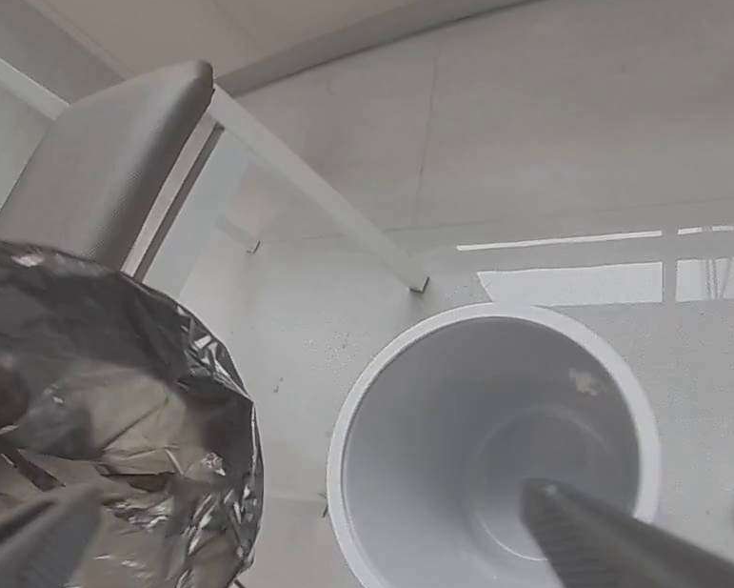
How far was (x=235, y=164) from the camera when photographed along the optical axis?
0.418m

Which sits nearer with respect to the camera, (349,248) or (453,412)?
(453,412)

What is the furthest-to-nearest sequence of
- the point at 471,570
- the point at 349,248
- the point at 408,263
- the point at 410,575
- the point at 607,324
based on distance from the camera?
the point at 349,248
the point at 408,263
the point at 607,324
the point at 471,570
the point at 410,575

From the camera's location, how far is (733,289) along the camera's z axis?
49.5cm

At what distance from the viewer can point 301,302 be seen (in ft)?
2.656

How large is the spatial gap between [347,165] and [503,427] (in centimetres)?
54.3

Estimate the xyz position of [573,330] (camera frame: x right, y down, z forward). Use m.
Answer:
(0.145, 0.027, 0.337)

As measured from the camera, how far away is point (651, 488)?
27.3cm

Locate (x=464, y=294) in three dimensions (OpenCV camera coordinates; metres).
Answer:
(0.133, 0.002, 0.672)

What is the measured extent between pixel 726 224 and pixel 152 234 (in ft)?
2.035

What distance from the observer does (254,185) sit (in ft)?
3.267

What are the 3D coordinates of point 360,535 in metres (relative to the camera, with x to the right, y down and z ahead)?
(-0.002, 0.180, 0.353)

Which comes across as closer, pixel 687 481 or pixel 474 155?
pixel 687 481

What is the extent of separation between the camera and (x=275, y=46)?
0.954 meters

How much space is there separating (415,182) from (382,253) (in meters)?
0.222

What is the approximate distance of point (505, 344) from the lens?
406 millimetres

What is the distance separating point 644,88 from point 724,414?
0.454 m

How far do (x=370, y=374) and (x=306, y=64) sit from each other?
90.4 centimetres

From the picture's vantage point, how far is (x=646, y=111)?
2.048 ft

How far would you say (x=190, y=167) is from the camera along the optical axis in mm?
375

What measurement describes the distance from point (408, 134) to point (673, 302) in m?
0.507

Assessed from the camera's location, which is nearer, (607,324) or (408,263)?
(607,324)

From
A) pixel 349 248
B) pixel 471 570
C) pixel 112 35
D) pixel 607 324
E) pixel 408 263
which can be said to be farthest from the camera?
pixel 112 35
